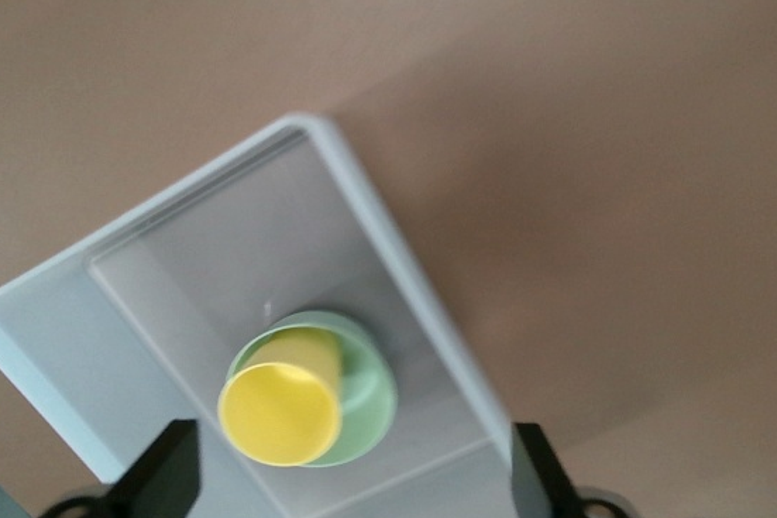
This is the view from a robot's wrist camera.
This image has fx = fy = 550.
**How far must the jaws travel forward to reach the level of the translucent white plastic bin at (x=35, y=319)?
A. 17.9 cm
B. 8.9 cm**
A

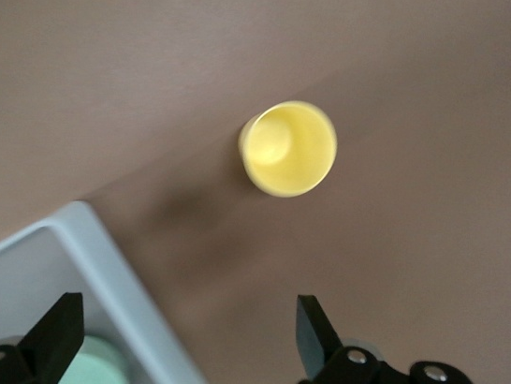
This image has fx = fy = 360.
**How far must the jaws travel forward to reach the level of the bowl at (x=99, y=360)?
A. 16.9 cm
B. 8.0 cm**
A

